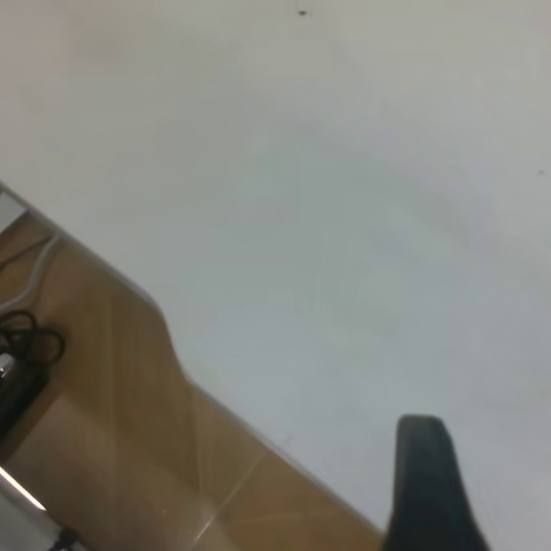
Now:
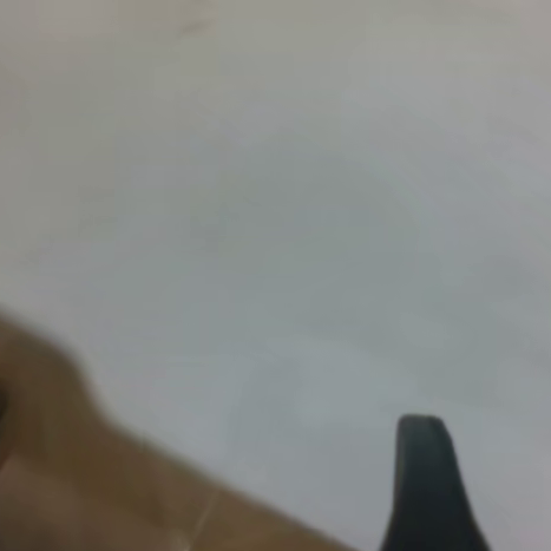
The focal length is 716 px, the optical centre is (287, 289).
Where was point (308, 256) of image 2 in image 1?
[407, 255]
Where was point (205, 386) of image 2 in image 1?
[286, 363]
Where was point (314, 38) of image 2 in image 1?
[449, 39]
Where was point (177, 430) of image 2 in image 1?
[252, 400]
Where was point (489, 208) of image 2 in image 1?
out of view
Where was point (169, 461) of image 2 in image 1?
[239, 429]
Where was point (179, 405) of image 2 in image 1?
[258, 377]
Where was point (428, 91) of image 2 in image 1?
out of view
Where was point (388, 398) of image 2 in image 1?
[465, 410]
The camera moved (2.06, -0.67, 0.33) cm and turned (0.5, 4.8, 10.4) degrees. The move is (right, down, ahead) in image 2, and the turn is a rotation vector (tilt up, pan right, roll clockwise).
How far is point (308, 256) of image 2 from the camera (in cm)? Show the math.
Same point in image 1: (407, 255)
Lens distortion: small
Without the rotation = (407, 255) rotated by (-0.5, -4.8, -10.4) degrees = (339, 246)
Shift in x = 339 - 308 = 31 px
Pixels from centre = 339 - 287 = 52 px
Depth = (focal length * move right - pixels from centre * move ahead) / shift = (716 * 2.06 - 52 * 0.33) / 31 = (1474.96 - 17.16) / 31 = 1457.8 / 31 = 47.0 cm
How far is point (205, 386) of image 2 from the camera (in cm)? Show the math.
Same point in image 1: (286, 363)
Lens distortion: small
Without the rotation = (286, 363) rotated by (-0.5, -4.8, -10.4) degrees = (240, 374)
Shift in x = 240 - 205 = 35 px
Pixels from centre = 240 - 287 = -47 px
Depth = (focal length * move right - pixels from centre * move ahead) / shift = (716 * 2.06 - (-47) * 0.33) / 35 = (1474.96 - (-15.51)) / 35 = 1490.47 / 35 = 42.6 cm
